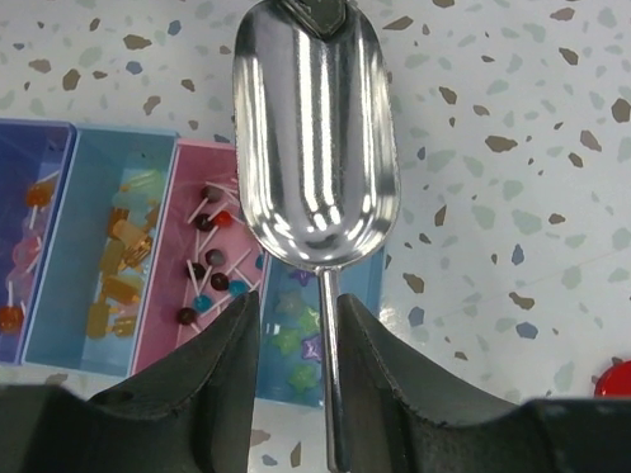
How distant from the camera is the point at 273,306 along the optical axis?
0.356m

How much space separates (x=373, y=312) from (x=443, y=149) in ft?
0.479

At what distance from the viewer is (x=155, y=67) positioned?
436 mm

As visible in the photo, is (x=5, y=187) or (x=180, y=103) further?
(x=180, y=103)

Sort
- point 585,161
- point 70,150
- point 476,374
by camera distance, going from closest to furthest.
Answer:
point 70,150 < point 476,374 < point 585,161

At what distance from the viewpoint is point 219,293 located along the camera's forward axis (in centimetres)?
37.8

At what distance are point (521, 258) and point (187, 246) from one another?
0.831 ft

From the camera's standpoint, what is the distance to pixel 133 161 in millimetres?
390

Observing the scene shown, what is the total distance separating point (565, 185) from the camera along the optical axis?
15.60 inches

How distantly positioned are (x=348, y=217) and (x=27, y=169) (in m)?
0.347

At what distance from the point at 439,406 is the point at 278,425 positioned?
31.5cm

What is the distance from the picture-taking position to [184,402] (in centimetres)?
7.0

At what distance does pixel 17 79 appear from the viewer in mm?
439

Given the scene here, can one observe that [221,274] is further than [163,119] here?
No

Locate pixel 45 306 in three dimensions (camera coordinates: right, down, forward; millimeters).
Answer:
(-179, 46, 322)

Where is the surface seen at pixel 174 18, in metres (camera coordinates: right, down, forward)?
(-0.127, -0.196, 0.447)

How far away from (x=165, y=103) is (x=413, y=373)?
0.395 m

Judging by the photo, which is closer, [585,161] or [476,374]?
[476,374]

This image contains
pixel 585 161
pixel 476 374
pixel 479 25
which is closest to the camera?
pixel 476 374

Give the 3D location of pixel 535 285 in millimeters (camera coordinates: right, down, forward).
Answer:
(165, 37, 379)

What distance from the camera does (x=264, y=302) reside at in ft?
1.023

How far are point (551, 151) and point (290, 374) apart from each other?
0.886ft

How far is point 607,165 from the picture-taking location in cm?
39.9
